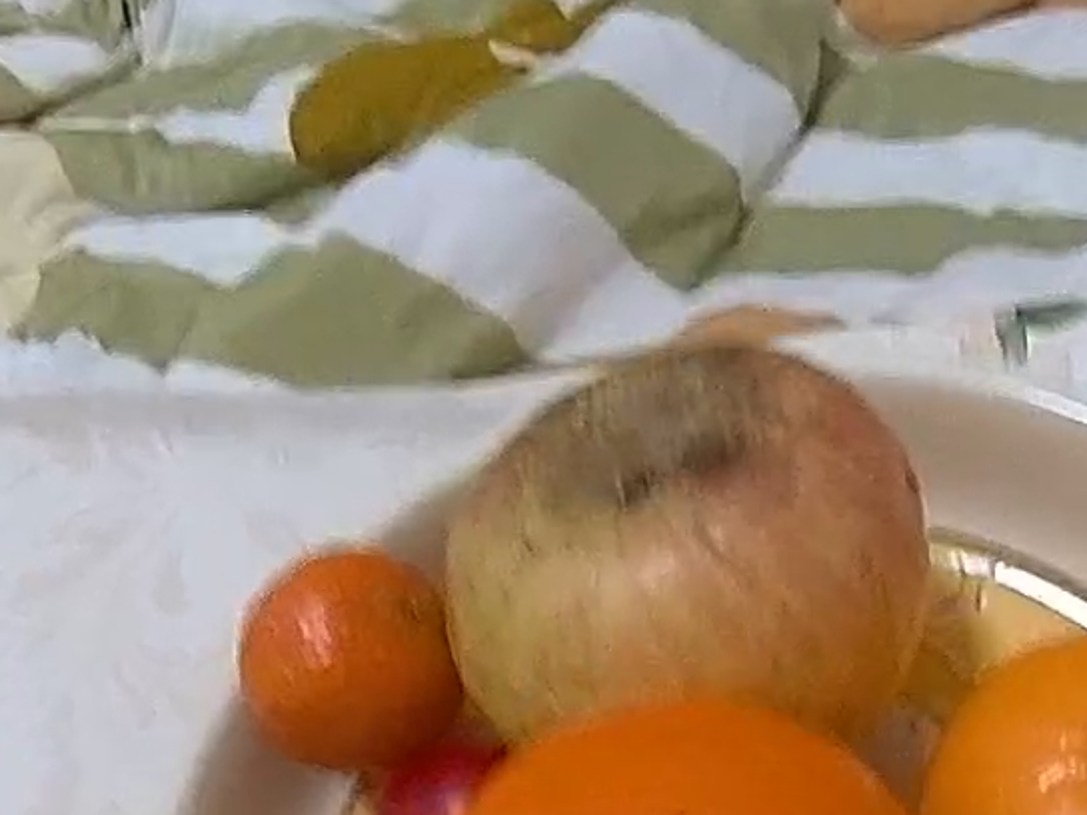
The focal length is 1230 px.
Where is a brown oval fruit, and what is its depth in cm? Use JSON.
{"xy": [704, 524], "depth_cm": 15.4}
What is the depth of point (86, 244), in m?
0.67
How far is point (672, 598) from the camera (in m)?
0.15
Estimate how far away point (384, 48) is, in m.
0.67
